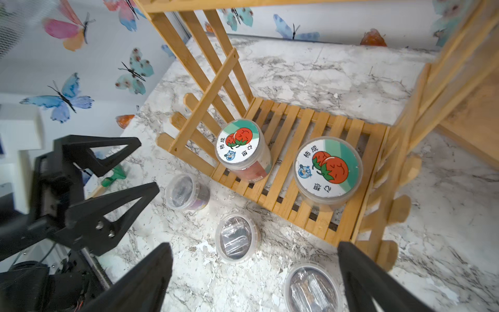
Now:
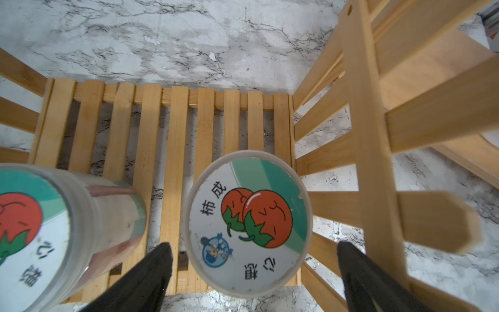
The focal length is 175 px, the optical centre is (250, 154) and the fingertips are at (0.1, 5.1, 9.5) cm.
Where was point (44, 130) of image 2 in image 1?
[246, 117]
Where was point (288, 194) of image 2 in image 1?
[350, 163]
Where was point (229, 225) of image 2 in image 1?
[313, 164]
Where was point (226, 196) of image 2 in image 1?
[316, 152]
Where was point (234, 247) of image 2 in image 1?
[313, 174]
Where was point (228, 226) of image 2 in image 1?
[313, 164]
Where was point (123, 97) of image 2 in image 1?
[279, 110]
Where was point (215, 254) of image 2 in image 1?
[303, 172]
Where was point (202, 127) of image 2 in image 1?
[315, 134]
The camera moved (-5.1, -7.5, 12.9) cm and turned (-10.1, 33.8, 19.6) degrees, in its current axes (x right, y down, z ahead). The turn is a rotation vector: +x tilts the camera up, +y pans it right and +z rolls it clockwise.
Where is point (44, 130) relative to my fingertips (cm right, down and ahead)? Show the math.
Same point in image 1: (246, 117)
Lens distortion: small, but non-square pixels can throw off triangulation
Estimated depth ≈ 18.2 cm
Right of the camera ≈ -21.6 cm
Down from the camera ≈ -2.4 cm
From the fingertips = (right, down, depth) - fingertips = (-21.6, -2.4, 18.2) - (0.1, 5.1, 9.5) = (-21.7, -7.5, 8.7) cm
Between the fingers? no
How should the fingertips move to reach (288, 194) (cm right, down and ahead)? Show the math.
Same point in image 1: (350, 163)
Lens distortion: small
Corrected for the turn = (350, 163) rotated by (10.1, -33.8, -19.6) degrees = (232, 119)
Disparity in y = 119 - 194 = -75 px
Pixels from centre = 119 - 154 = -35 px
Depth = (focal length × move down - pixels from centre × move ahead) / disparity = (175 × (-7.5) - (-35) × 12.9) / (-75) = (-1312.5 - (-451.5)) / (-75) = -861 / (-75) = 11.5 cm
Right of the camera ≈ 2.5 cm
Down from the camera ≈ 2.4 cm
From the fingertips = (right, down, depth) - fingertips = (2.5, 2.4, 11.5) - (0.1, 5.1, 9.5) = (2.4, -2.7, 2.0) cm
Between the fingers? no
